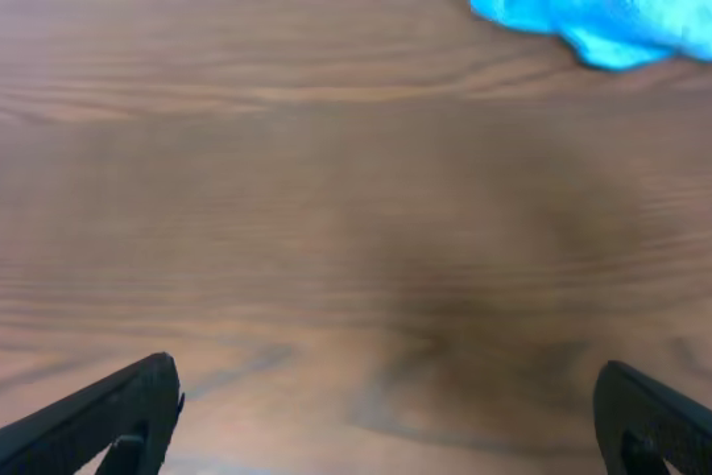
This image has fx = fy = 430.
The gripper needs to line up with the cloth at pixel 625,33; what side-to-side move does that take? Roughly 171 mm right.
need the TCP aimed at the cloth at pixel 625,33, camera frame up or down? Go up.
fingertips to the cloth at pixel 625,33, forward component along the gripper's pointing direction only? Around 264 mm forward.
